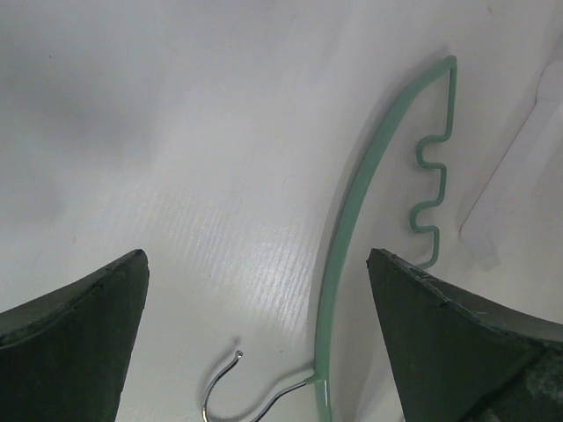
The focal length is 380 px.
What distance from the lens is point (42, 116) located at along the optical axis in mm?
150

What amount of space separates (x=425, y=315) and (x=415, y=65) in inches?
8.20

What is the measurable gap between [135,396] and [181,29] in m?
0.186

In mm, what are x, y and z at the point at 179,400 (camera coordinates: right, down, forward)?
(-57, 107, 208)

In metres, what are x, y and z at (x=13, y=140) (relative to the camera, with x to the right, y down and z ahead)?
(-0.108, -0.029, 0.146)

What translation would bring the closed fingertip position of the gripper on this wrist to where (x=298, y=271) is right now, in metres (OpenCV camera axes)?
(0.020, 0.019, 0.087)

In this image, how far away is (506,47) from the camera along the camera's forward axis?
0.309m

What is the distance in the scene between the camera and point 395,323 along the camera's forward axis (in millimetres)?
123

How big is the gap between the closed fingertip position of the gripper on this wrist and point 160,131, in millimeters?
79

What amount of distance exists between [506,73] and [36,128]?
0.338m

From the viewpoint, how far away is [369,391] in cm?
29.7

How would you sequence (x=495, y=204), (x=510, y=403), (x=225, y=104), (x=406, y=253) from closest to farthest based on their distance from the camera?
(x=510, y=403) < (x=225, y=104) < (x=406, y=253) < (x=495, y=204)

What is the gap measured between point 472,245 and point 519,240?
0.106 meters

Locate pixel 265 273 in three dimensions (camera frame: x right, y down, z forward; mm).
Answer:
(-10, 37, 223)

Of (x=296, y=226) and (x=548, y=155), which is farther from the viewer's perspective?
(x=548, y=155)

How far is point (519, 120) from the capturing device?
0.338 meters

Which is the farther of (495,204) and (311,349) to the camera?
(495,204)

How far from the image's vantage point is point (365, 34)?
232 mm

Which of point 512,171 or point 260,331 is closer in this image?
point 260,331

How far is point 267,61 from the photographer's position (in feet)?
0.655

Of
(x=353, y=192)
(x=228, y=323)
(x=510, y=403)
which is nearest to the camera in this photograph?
(x=510, y=403)

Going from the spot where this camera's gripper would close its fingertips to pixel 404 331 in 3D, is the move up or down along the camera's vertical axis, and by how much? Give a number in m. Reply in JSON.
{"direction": "down", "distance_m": 0.018}

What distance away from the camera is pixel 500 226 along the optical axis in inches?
12.45

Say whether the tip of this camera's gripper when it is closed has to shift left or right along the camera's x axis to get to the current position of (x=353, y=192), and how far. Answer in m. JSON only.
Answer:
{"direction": "right", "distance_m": 0.055}

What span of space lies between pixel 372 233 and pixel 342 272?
3.5 centimetres

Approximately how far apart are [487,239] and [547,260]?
0.168 m

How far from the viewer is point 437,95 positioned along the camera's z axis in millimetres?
276
